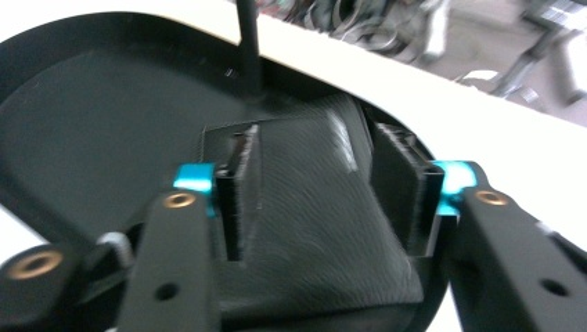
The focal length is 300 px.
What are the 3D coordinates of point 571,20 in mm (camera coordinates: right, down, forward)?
(557, -292, 602)

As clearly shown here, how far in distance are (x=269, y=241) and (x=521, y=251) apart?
0.099 metres

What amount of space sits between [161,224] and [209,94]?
160 mm

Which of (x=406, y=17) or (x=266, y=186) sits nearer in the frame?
(x=266, y=186)

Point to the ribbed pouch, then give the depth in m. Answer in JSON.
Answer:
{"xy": [312, 228], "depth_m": 0.143}

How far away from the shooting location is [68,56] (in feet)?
0.735

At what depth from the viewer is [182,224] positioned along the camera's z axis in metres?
0.064

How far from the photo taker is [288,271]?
5.12 inches

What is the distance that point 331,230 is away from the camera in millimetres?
142

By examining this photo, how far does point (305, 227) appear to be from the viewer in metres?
0.143

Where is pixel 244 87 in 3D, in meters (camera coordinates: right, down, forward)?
(-0.034, -0.054, 0.210)

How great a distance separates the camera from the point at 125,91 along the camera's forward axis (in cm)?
21.0

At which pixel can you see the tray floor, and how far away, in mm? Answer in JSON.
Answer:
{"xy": [104, 125], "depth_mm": 193}

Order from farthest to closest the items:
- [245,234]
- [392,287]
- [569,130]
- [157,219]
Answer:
1. [569,130]
2. [392,287]
3. [245,234]
4. [157,219]

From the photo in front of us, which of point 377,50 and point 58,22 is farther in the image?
point 377,50

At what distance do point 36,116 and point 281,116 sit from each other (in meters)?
0.159

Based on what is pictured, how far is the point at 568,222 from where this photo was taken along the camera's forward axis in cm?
17.1

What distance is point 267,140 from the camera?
0.176m

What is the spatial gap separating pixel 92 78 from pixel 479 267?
0.255m
